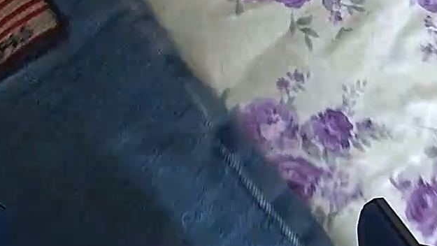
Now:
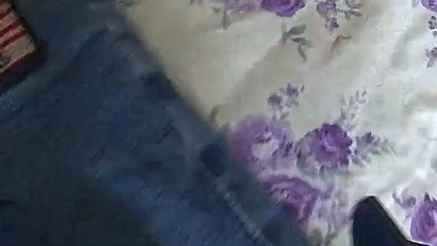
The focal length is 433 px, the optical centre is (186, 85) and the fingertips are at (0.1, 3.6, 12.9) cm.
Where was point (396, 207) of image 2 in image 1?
[392, 188]
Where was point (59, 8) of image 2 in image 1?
out of view
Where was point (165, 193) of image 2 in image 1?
[182, 167]
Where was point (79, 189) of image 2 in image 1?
[96, 163]
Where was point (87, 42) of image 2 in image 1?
[107, 23]
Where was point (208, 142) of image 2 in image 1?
[221, 121]
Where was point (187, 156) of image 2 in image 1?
[204, 133]
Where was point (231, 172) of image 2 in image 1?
[243, 151]
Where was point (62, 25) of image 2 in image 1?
[83, 4]
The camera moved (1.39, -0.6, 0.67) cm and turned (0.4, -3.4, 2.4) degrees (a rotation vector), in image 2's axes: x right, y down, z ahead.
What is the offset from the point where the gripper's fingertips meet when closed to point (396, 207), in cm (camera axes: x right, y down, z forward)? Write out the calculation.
In image 1: (392, 188)
Lens distortion: significant, but it mostly cancels in the depth
Corrected for the turn = (392, 188) rotated by (-0.4, 3.4, -2.4) degrees = (429, 185)
Disparity in x = 429 − 396 = 33 px
Pixels from centre = 429 − 186 = 243 px
Depth = (focal length × move right − pixels from centre × move ahead) ÷ disparity = (433 × 1.39 − 243 × 0.67) ÷ 33 = (601.87 − 162.81) ÷ 33 = 439.06 ÷ 33 = 13.3 cm
Right of the camera ≈ 7.3 cm
Down from the camera ≈ 4.2 cm
From the fingertips = (right, down, depth) − fingertips = (7.3, 4.2, 13.3) − (0.1, 3.6, 12.9) = (7.2, 0.6, 0.4) cm
Between the fingers? no
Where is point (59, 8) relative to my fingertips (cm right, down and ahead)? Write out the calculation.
In image 1: out of view, so can't triangulate
Depth ≈ 14.0 cm
Right of the camera ≈ -4.3 cm
Down from the camera ≈ -2.6 cm
From the fingertips = (right, down, depth) − fingertips = (-4.3, -2.6, 14.0) − (0.1, 3.6, 12.9) = (-4.4, -6.2, 1.1) cm
Between the fingers? no
